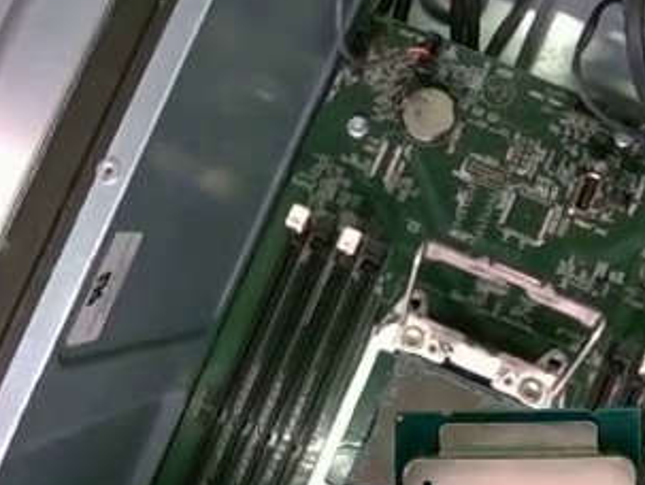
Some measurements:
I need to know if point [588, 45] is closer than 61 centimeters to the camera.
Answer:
Yes.
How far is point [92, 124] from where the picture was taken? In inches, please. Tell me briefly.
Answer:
The depth of point [92, 124] is 7.1 inches.
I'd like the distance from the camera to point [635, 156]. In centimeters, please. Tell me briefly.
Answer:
In camera coordinates, point [635, 156] has a depth of 30.1 centimeters.
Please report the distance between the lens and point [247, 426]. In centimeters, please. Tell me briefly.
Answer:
Seen from the camera, point [247, 426] lies at a depth of 32.5 centimeters.
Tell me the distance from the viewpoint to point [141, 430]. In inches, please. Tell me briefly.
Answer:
From where the picture was taken, point [141, 430] is about 12.1 inches away.
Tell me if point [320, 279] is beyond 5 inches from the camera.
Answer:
Yes.
